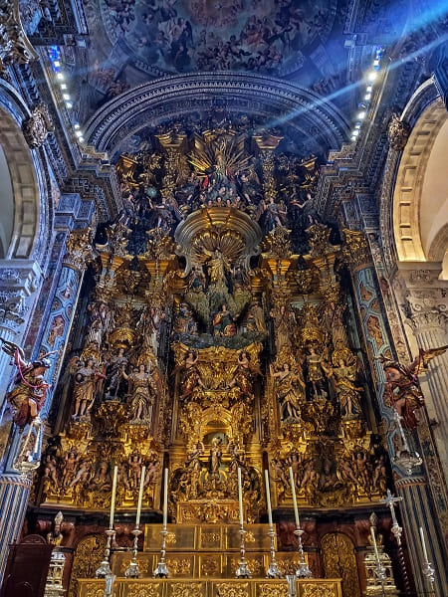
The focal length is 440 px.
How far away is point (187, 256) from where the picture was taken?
1336 cm

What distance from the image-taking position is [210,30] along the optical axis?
16.4 metres

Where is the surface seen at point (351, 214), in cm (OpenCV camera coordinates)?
(344, -226, 1194)

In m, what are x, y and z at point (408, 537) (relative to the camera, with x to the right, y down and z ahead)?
(3.01, 3.90, 7.25)

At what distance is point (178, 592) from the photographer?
6.00m

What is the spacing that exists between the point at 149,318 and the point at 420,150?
7.49 metres

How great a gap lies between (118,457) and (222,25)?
50.1 ft

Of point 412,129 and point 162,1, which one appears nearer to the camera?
point 412,129

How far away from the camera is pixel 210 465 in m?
9.48

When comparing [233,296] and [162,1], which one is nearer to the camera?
[233,296]

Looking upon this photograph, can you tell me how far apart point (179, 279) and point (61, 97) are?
5502 millimetres

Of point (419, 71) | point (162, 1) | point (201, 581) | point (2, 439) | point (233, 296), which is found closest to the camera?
point (201, 581)

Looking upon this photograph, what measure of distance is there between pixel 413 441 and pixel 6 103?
395 inches

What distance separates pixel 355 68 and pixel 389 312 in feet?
28.5

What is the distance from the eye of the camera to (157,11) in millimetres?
15898

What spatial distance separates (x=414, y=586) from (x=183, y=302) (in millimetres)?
8221

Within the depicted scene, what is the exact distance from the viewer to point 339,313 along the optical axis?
11.2m

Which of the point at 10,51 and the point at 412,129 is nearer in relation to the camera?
the point at 10,51

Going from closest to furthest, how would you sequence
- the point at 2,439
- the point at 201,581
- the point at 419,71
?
the point at 201,581, the point at 2,439, the point at 419,71

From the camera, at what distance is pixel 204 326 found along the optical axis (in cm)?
1221

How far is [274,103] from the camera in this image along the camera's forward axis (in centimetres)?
1582

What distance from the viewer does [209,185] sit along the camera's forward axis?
1473 cm

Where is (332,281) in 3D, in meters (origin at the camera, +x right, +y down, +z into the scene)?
(2.86, -0.46, 11.78)
